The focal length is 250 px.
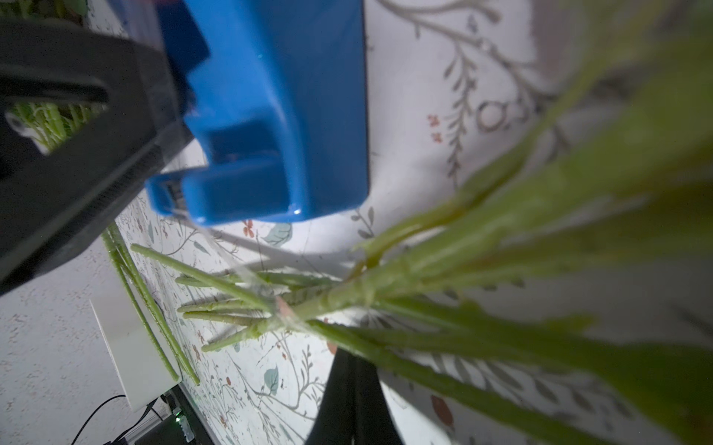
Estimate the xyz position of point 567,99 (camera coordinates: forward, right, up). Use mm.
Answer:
(44, 38, 20)

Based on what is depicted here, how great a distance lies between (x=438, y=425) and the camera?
82 mm

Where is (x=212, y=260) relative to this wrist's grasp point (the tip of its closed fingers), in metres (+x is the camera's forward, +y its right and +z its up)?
(0.083, -0.102, 0.022)

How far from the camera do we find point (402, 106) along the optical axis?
64 millimetres

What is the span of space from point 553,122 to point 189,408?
53.8cm

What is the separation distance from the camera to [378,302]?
0.269 feet

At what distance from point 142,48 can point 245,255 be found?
0.338ft

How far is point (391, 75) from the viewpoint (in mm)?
63

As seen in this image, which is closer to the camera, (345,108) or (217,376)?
(345,108)

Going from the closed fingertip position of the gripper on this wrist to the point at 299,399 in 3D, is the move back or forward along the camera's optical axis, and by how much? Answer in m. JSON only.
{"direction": "forward", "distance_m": 0.047}

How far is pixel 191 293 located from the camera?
0.23 meters

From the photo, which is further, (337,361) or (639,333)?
(337,361)

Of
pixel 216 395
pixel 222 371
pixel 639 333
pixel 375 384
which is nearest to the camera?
pixel 639 333

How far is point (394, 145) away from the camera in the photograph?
0.07 meters

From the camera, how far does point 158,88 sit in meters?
0.06

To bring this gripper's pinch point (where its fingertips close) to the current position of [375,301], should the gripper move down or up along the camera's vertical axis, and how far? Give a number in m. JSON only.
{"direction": "up", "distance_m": 0.025}

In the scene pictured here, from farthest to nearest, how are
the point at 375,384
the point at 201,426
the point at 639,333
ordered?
the point at 201,426 → the point at 375,384 → the point at 639,333

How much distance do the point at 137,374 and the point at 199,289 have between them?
239 millimetres

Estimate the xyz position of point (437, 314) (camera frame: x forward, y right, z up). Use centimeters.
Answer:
(7.0, 2.4, -2.5)

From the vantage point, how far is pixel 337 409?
0.06 meters

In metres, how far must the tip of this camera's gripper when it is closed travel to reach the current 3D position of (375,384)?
0.02

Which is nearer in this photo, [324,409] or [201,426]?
[324,409]

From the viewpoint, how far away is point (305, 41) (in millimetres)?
52

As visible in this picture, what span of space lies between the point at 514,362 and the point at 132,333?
436 mm

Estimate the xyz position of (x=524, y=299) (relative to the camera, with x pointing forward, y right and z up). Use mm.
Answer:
(57, 39, -17)

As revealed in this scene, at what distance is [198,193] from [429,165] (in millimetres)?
52
